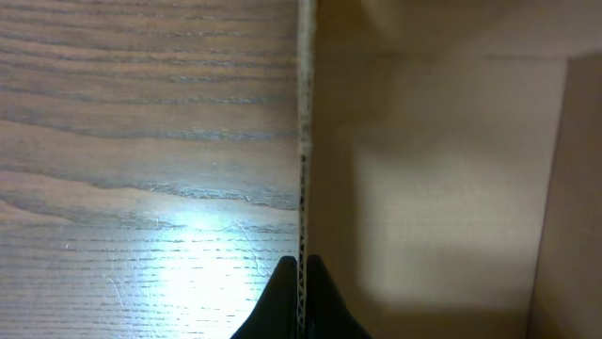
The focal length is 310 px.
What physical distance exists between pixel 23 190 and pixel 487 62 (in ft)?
0.787

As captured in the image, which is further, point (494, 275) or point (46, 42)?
point (494, 275)

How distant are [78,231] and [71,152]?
0.137 ft

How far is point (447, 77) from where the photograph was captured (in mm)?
146

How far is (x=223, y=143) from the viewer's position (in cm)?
15.1

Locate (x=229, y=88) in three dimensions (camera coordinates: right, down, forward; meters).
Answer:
(-0.033, -0.038, 0.147)

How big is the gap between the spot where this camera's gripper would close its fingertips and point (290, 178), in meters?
0.067

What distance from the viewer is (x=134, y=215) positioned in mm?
158

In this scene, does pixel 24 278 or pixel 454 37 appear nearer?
pixel 454 37

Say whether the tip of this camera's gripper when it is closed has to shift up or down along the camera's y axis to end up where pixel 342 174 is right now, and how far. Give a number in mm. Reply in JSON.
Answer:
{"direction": "up", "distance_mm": 32}

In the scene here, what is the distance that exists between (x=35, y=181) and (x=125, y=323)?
89mm

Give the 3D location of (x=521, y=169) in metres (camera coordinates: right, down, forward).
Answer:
(0.113, 0.000, 0.153)

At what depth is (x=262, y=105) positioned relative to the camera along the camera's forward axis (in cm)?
14.8

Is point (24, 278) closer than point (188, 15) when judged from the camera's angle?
No

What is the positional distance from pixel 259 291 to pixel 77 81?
139mm

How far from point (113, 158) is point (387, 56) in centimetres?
14.4

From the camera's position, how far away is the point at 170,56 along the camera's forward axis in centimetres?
14.4

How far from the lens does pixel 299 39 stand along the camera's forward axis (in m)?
0.143

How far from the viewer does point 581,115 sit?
144 mm

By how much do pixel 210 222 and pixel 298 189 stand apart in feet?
0.161

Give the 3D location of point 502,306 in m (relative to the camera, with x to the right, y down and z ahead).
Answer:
(0.112, 0.076, 0.166)

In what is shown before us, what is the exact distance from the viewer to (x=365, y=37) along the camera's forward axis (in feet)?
0.469

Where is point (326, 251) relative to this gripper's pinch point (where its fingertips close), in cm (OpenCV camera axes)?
(1.5, 0.9, 6.6)

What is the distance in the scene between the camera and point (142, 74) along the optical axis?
145mm

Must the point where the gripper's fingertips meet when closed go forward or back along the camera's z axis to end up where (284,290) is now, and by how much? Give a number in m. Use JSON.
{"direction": "back", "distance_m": 0.023}
